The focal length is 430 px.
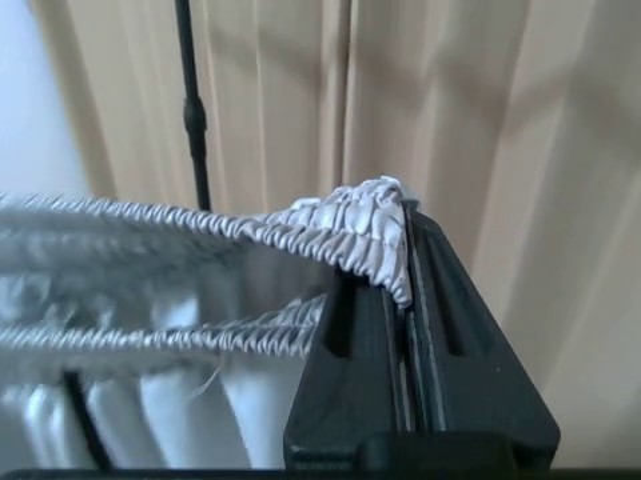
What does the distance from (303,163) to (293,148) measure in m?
0.036

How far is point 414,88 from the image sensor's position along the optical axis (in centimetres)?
69.3

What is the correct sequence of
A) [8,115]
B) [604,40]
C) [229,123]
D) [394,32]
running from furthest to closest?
1. [8,115]
2. [229,123]
3. [394,32]
4. [604,40]

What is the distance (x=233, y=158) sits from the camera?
94.4 cm

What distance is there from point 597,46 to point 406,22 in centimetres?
27.7

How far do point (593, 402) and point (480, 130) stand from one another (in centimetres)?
52.7

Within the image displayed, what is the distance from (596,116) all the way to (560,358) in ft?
1.387

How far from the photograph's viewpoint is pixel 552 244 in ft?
2.110

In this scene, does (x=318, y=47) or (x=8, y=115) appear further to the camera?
(x=8, y=115)

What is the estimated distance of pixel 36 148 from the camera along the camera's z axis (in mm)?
1528

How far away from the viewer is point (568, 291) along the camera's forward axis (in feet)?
2.142

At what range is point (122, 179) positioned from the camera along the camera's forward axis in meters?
1.280

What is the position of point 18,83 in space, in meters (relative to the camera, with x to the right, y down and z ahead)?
(-0.909, -0.474, 1.386)

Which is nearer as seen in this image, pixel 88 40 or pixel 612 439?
pixel 612 439

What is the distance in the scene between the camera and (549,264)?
658 millimetres

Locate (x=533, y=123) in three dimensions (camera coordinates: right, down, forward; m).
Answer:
(0.316, -0.174, 0.621)

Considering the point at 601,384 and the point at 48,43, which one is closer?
the point at 601,384

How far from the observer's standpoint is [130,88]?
101.3 cm

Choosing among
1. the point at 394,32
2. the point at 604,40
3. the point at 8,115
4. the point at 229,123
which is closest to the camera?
the point at 604,40

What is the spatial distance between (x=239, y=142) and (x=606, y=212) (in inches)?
26.69

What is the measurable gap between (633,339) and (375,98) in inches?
22.14

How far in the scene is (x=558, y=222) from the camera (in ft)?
2.045

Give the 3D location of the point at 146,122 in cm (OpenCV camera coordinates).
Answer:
(-40.7, -27.8, 105.7)
